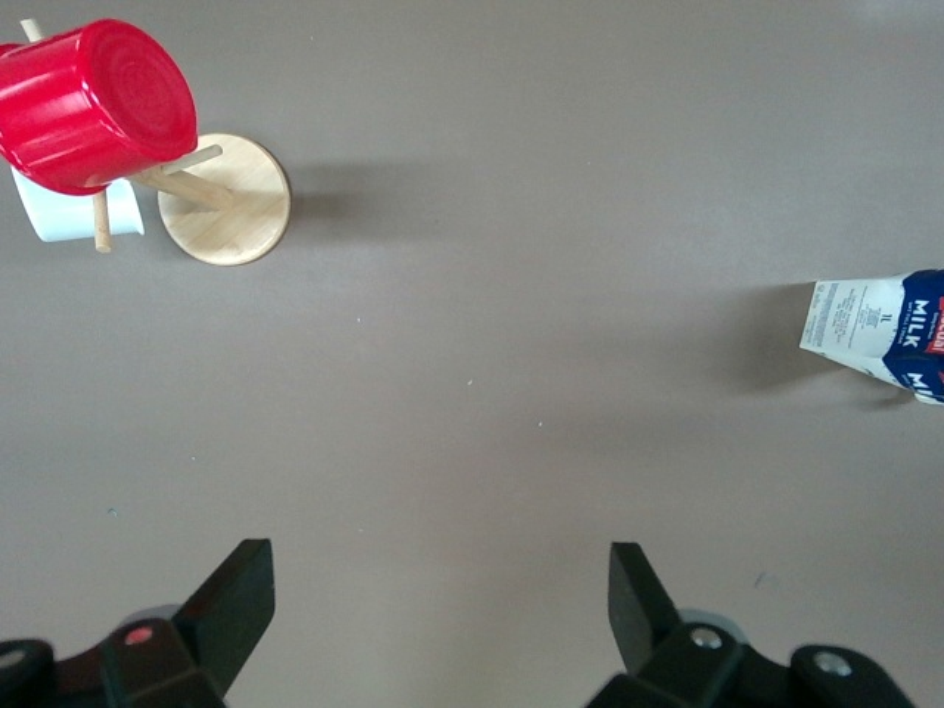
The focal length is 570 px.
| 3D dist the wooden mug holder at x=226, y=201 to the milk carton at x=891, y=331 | 606mm |
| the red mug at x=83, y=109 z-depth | 266mm |
